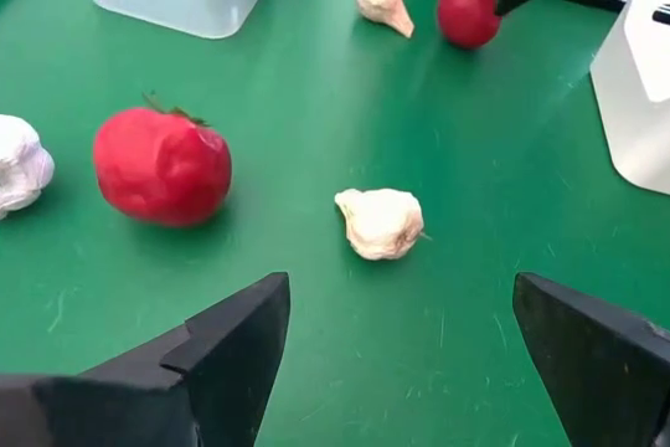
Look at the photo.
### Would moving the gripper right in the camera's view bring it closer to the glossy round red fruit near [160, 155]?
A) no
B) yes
A)

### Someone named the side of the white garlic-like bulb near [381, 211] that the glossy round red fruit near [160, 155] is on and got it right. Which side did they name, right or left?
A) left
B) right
A)

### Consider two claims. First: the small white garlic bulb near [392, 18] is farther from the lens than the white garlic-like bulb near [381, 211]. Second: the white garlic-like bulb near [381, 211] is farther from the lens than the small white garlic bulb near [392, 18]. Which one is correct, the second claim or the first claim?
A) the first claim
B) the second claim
A)

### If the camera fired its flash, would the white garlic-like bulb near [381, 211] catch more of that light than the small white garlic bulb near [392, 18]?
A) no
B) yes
B)

